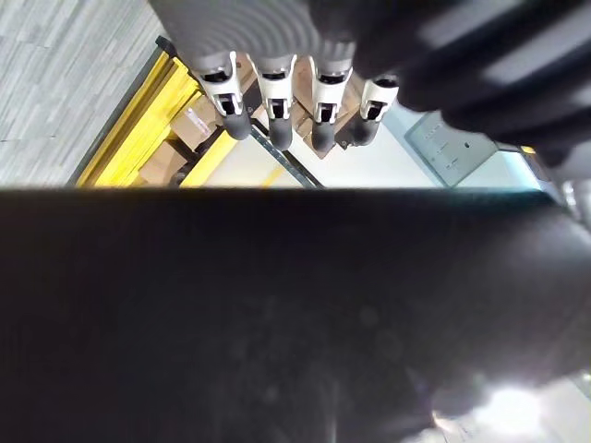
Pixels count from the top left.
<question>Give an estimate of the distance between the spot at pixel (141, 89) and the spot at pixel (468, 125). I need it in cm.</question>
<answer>180.8 cm.</answer>
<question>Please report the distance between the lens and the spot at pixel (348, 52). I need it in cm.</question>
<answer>13.4 cm.</answer>
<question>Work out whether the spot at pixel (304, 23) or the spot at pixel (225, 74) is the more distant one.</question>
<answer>The spot at pixel (225, 74).</answer>
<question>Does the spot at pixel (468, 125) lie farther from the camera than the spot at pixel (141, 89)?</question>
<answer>Nope.</answer>
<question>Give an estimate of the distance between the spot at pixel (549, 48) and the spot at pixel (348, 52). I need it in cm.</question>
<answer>7.8 cm.</answer>
